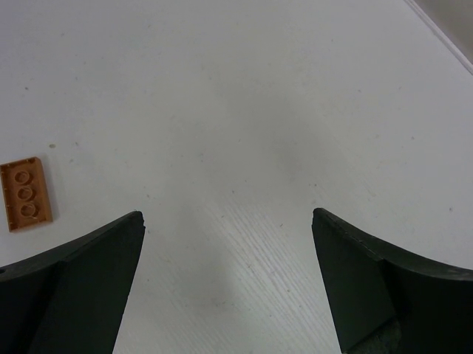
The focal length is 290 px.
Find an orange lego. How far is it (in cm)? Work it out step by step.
Pixel: (25, 192)
Edge pixels: (18, 160), (31, 226)
Apparent span = sqrt((31 - 18)^2 + (226 - 160)^2) = 67 px
True span: about 6.2 cm
Distance = focal length * true span / apparent span = 290 * 6.2 / 67 = 26.8 cm
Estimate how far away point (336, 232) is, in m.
0.111
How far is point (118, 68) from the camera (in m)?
0.317
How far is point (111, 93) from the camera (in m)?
0.309
